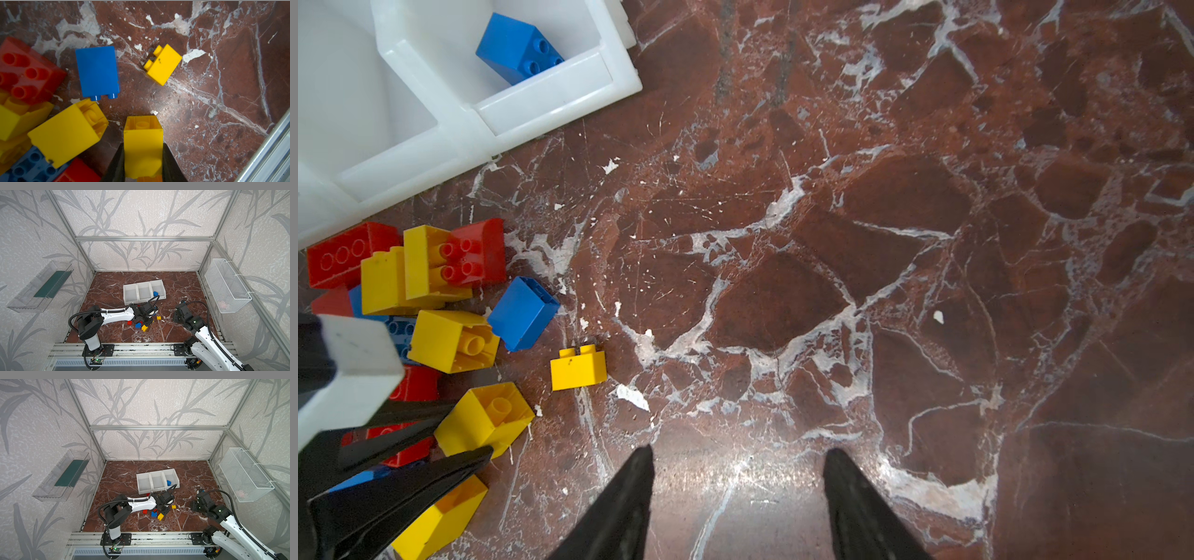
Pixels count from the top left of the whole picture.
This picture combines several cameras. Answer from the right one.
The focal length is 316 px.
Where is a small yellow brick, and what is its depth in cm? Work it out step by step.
Position in the image: (578, 369)
Opposite edges: (551, 371), (606, 362)
Size in the image = √((606 - 551)² + (371 - 362)²) = 56 px
Physical size ≈ 3.6 cm
Distance = focal length × physical size / size in the image = 316 × 3.6 / 56 = 20.3 cm
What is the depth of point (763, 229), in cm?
21.3
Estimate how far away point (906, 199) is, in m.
0.199
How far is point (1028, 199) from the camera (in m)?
0.187
